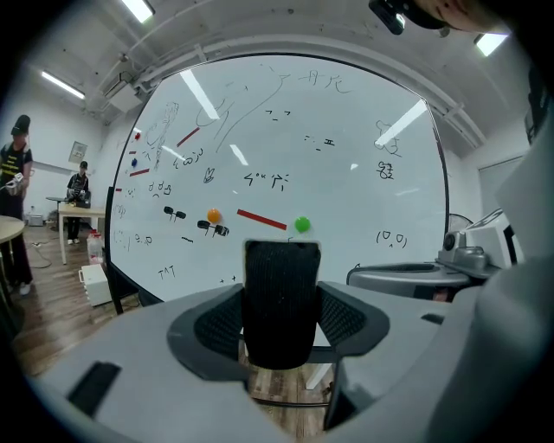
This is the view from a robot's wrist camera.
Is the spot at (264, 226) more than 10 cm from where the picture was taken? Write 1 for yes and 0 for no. 1
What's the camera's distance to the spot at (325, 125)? 25.7 cm
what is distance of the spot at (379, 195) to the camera 24.6 cm
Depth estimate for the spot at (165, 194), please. 28.2 cm
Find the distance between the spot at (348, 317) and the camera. 5.1 cm
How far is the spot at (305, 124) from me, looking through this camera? 26.0 cm
